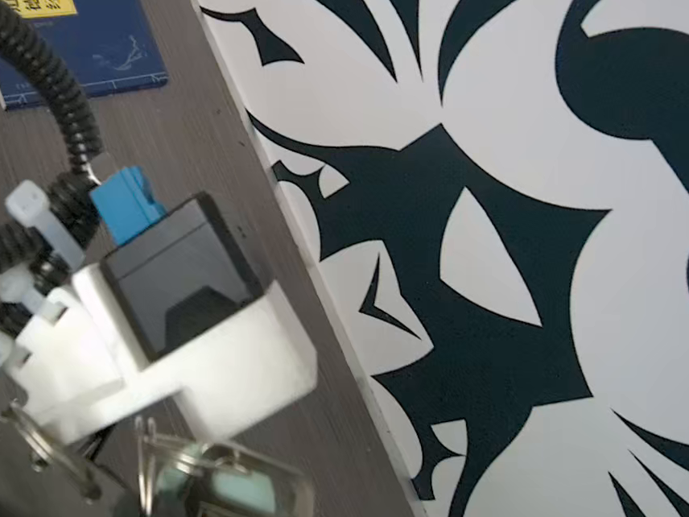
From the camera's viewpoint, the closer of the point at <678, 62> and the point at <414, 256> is the point at <678, 62>.
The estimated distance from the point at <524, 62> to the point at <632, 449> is 28 cm.
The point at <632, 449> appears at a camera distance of 51 cm.
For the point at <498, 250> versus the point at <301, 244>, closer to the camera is the point at <498, 250>.
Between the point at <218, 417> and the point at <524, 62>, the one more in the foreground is the point at <218, 417>.
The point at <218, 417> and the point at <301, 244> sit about 52 cm from each other.
